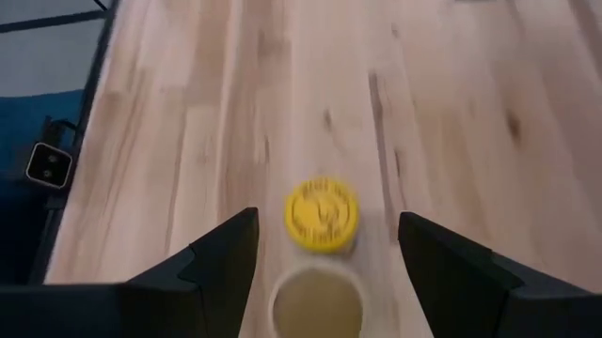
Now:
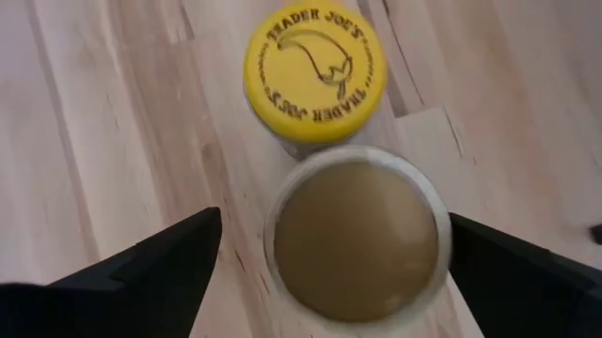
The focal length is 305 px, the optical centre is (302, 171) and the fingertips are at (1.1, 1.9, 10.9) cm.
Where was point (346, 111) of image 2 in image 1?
[330, 238]
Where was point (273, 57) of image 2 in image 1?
[299, 203]
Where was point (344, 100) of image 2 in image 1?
[330, 232]
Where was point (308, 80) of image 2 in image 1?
[314, 217]
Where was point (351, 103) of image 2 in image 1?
[333, 234]
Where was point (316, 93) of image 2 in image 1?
[316, 225]
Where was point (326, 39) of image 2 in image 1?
[328, 200]
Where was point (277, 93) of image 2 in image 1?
[297, 220]
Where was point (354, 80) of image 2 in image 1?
[338, 222]
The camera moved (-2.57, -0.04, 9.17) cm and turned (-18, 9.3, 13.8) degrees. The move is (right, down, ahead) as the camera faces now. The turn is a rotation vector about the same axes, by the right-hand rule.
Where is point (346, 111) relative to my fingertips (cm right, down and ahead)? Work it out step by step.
Same point in image 1: (330, 238)
Lens distortion: small
Corrected for the turn = (330, 238) rotated by (18, -9.3, -13.8) degrees = (284, 139)
Shift in x = 284 - 346 = -62 px
Pixels from centre = 284 - 302 = -18 px
Depth = (focal length * move right - pixels from centre * move ahead) / shift = (305 * (-2.57) - (-18) * 9.17) / (-62) = (-783.85 - (-165.06)) / (-62) = -618.79 / (-62) = 10.0 cm
Right of the camera = (x - centre x) * depth / focal length = (346 - 302) * 10.0 / 305 = 1.4 cm
Down from the camera = (y - centre y) * depth / focal length = (111 - 171) * 10.0 / 305 = -2.0 cm
From the fingertips = (right, down, depth) - fingertips = (1.4, -2.0, 10.0) - (1.1, 1.9, 10.9) = (0.3, -3.9, -0.9) cm
Between the fingers? no
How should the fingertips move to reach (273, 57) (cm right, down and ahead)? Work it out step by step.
Same point in image 1: (299, 203)
Lens distortion: small
Corrected for the turn = (299, 203) rotated by (18, -9.3, -13.8) degrees = (245, 113)
Shift in y = 113 - 57 = 56 px
Pixels from centre = 113 - 171 = -58 px
Depth = (focal length * move down - pixels from centre * move ahead) / shift = (305 * (-0.04) - (-58) * 9.17) / 56 = (-12.2 - (-531.86)) / 56 = 519.66 / 56 = 9.3 cm
Right of the camera = (x - centre x) * depth / focal length = (273 - 302) * 9.3 / 305 = -0.9 cm
Down from the camera = (y - centre y) * depth / focal length = (57 - 171) * 9.3 / 305 = -3.5 cm
From the fingertips = (right, down, depth) - fingertips = (-0.9, -3.5, 9.3) - (1.1, 1.9, 10.9) = (-2.0, -5.4, -1.6) cm
Between the fingers? no
